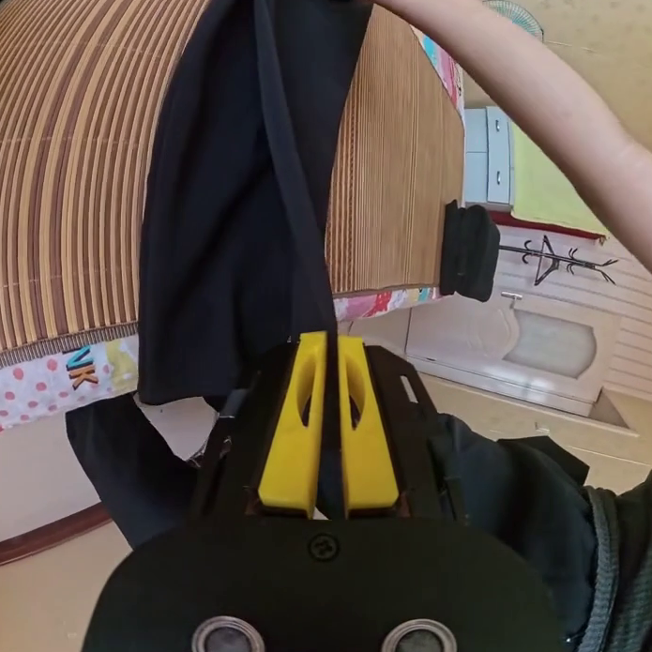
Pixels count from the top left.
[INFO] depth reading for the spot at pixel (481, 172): 6 ft.
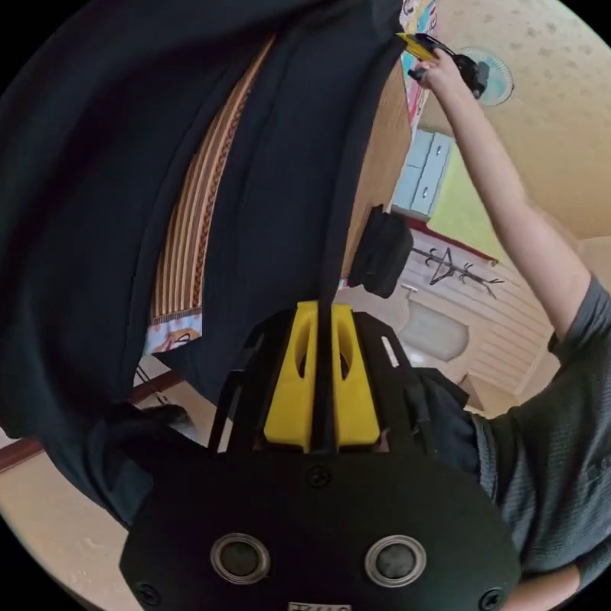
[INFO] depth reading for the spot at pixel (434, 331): 9 ft.
